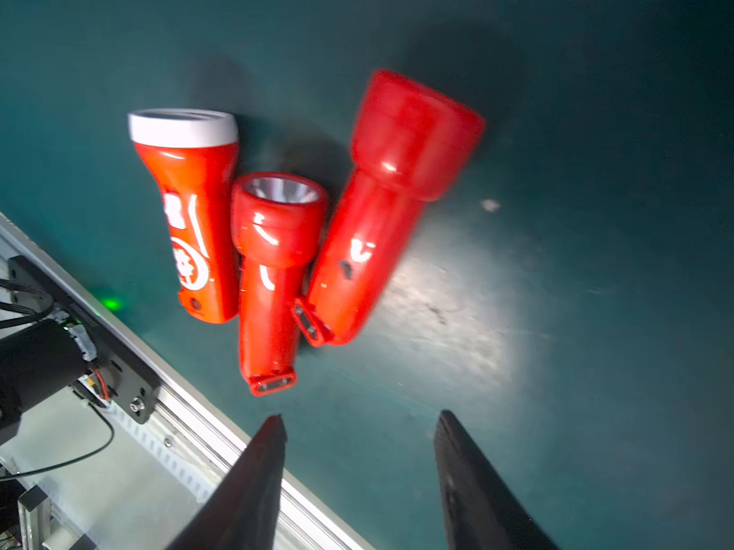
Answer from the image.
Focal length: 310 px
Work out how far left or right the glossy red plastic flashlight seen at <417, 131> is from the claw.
right 1.8 cm
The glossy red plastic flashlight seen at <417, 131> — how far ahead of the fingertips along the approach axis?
5.4 cm
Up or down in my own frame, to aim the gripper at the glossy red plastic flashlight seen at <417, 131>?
up
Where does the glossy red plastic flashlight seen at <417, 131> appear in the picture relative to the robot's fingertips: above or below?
above
